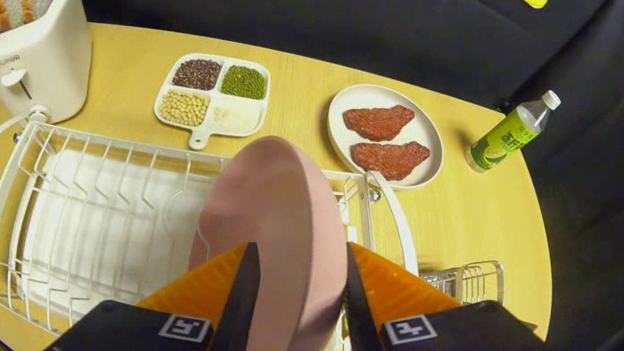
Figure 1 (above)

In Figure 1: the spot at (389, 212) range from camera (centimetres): 39.4
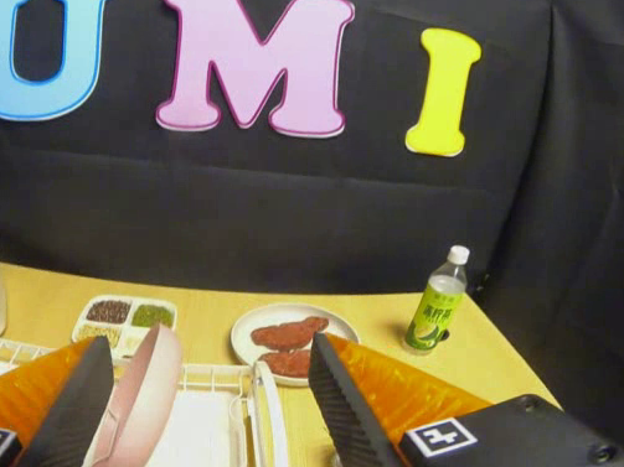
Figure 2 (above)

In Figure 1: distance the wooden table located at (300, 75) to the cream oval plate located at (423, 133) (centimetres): 24.5
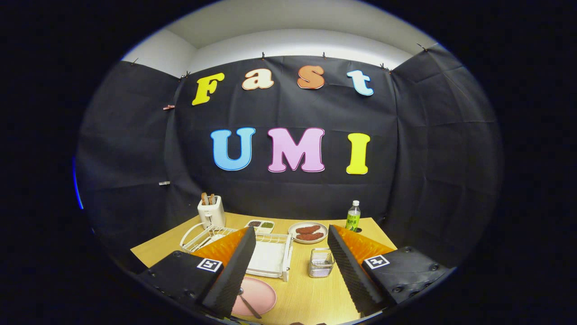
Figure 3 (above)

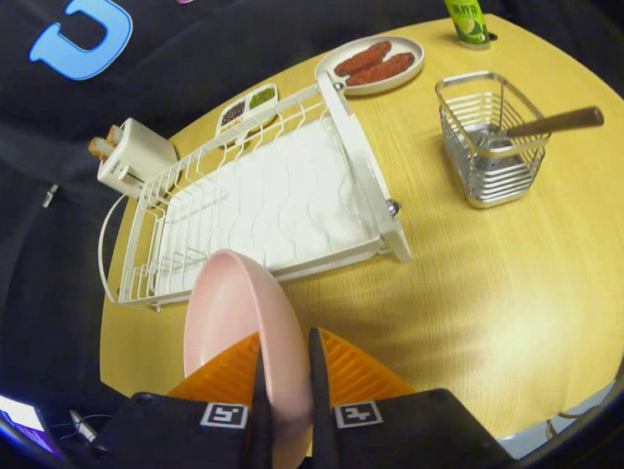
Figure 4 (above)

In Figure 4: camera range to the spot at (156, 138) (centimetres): 53.5
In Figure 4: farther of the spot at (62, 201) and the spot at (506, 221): spot at (62, 201)
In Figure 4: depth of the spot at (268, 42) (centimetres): 50.8
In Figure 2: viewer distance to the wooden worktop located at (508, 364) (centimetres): 62.3
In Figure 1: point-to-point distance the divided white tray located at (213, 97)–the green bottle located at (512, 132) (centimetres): 47.4
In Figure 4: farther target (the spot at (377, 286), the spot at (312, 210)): spot at (312, 210)
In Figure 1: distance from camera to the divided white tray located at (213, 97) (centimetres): 39.1
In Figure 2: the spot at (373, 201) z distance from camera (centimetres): 84.7
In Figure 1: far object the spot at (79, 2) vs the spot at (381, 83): spot at (381, 83)
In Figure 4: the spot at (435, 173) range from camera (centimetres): 27.4
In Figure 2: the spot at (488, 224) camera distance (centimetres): 99.2
